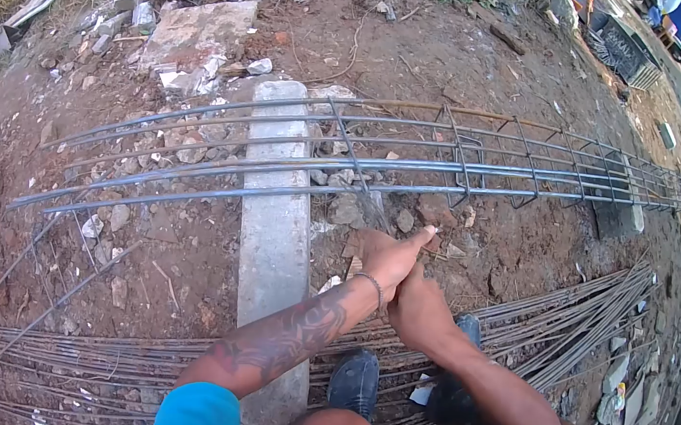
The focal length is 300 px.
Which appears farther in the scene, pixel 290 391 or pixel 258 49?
pixel 258 49

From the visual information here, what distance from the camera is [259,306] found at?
390 mm

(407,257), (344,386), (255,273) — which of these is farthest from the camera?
(344,386)

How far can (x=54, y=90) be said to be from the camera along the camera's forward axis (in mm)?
720

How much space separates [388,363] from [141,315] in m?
0.586

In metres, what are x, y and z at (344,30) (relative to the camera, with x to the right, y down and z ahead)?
(0.031, -0.604, 0.851)

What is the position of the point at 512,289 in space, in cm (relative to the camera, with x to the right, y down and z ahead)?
(49.0, 20.1, 71.4)

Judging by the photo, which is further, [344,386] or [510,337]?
[510,337]

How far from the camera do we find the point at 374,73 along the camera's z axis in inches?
31.67

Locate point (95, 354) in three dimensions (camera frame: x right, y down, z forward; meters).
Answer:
(-0.589, 0.343, 0.475)

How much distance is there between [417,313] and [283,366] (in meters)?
0.156

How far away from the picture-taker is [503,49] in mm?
932

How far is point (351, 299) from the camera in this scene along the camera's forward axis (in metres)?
0.302

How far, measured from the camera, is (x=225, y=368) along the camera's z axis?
0.793ft

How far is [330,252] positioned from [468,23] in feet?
3.322

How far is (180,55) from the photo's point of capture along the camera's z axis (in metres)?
0.786

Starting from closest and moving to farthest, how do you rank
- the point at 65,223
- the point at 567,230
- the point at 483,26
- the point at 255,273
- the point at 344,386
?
the point at 255,273
the point at 344,386
the point at 65,223
the point at 567,230
the point at 483,26

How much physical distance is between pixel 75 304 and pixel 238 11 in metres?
1.081

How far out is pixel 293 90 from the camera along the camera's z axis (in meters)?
0.506

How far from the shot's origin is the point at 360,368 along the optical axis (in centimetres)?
52.8

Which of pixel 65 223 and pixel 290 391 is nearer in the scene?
pixel 290 391

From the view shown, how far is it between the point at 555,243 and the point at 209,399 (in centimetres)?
100.0

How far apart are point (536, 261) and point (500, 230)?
0.613ft
